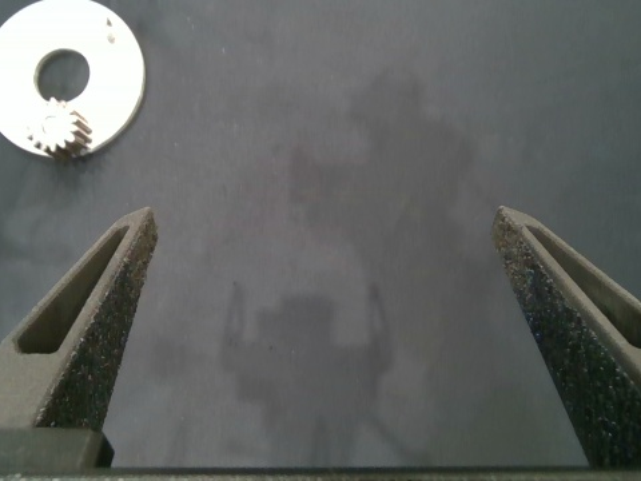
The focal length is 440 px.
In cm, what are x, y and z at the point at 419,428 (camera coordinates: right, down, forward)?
(7.5, 14.3, 33.7)

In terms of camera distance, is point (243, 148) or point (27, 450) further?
point (243, 148)

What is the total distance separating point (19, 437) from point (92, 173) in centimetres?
33.0

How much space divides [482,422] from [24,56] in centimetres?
47.5

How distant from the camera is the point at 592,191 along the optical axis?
0.36m

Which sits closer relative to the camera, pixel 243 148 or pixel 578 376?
pixel 578 376

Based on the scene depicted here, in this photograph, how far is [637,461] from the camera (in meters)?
0.08

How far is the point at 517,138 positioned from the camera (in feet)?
1.19

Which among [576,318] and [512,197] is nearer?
[576,318]

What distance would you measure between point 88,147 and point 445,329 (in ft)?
1.05

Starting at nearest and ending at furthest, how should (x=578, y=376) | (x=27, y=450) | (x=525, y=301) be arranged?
(x=27, y=450) < (x=578, y=376) < (x=525, y=301)

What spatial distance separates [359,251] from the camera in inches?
13.71

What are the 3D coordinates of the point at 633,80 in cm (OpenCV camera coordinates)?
(25.3, -13.0, 37.3)

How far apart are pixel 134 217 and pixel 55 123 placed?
273 mm

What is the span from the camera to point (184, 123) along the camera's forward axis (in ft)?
1.15

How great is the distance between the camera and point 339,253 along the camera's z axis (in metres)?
0.35

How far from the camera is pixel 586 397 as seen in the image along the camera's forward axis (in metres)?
0.09

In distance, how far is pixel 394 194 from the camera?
0.35 metres

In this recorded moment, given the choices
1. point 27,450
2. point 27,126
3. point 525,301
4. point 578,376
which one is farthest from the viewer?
point 27,126

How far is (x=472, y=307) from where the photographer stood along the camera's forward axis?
348 mm

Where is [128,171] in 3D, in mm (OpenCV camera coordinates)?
(-159, -57, 346)

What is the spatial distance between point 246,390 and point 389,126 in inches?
9.45

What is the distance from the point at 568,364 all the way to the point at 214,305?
28.0cm
